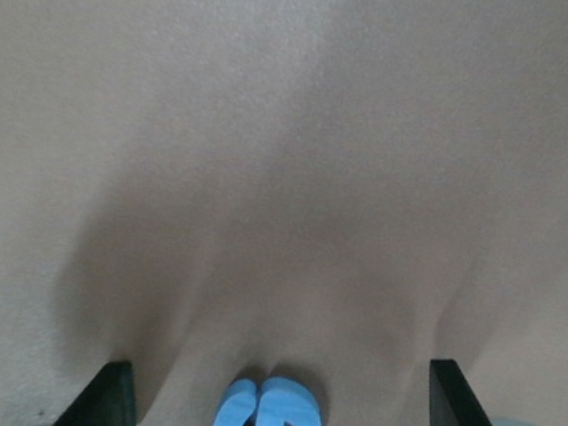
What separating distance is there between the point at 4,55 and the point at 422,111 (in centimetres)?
11.2

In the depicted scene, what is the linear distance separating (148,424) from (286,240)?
68mm

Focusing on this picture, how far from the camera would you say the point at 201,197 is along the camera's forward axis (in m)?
0.14

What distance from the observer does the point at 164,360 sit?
0.499 feet

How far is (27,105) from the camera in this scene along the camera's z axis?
0.454 feet

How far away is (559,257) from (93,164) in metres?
0.14

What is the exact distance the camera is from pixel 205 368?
153mm

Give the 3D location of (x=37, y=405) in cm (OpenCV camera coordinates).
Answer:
(-7.0, 5.5, 15.4)

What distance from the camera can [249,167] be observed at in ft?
0.47

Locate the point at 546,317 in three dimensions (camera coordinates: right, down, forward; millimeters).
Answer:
(79, 32, 152)

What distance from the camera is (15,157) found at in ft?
0.46

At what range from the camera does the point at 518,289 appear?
0.15 meters

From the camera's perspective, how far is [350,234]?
14.7 centimetres

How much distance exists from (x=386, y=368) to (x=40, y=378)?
0.326ft

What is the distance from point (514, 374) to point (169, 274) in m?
0.11

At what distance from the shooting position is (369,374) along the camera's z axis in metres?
0.15

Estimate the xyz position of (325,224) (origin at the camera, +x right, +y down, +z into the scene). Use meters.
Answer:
(0.012, 0.003, 0.146)

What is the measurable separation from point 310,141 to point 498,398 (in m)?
0.10
